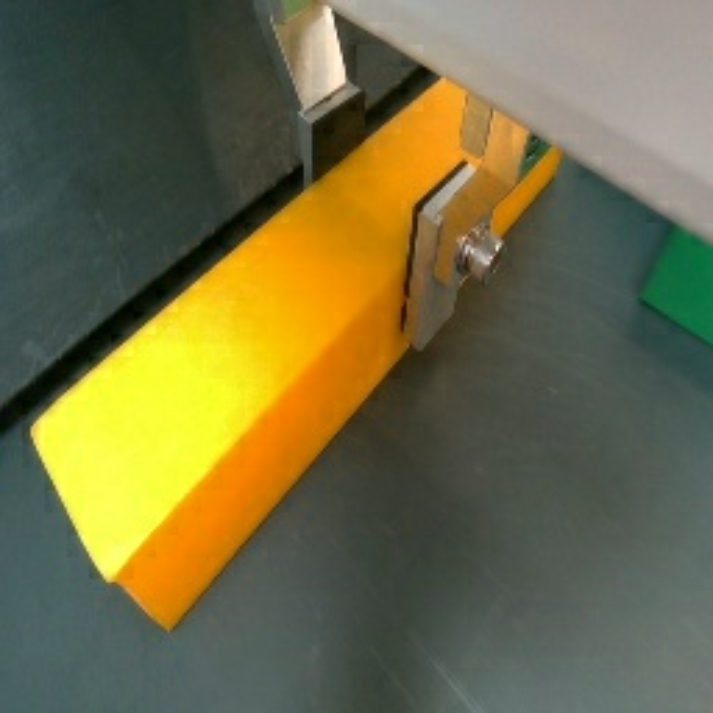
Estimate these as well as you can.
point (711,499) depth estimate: 12 cm.
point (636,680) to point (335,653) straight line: 7 cm.
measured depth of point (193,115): 17 cm.
